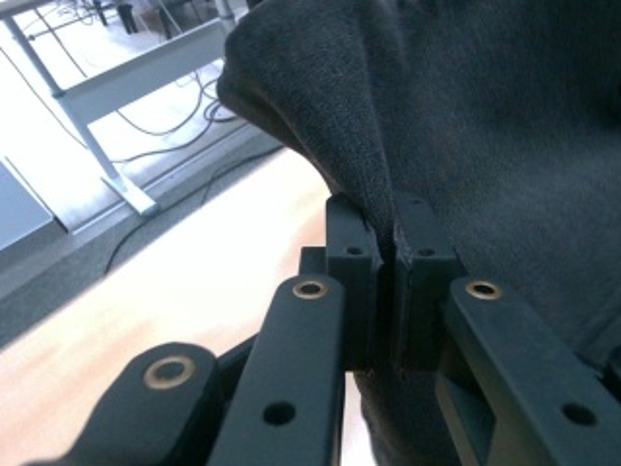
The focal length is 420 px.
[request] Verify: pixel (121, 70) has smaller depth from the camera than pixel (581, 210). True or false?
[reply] False.
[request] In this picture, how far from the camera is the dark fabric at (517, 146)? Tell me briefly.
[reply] Somewhere near 13.5 centimetres.
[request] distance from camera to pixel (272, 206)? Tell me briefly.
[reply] Around 41.6 centimetres.
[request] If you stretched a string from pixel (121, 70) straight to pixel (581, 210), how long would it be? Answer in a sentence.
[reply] I get 183.0 centimetres.
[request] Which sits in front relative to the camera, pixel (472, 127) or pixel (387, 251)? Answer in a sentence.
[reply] The closer one is pixel (387, 251).
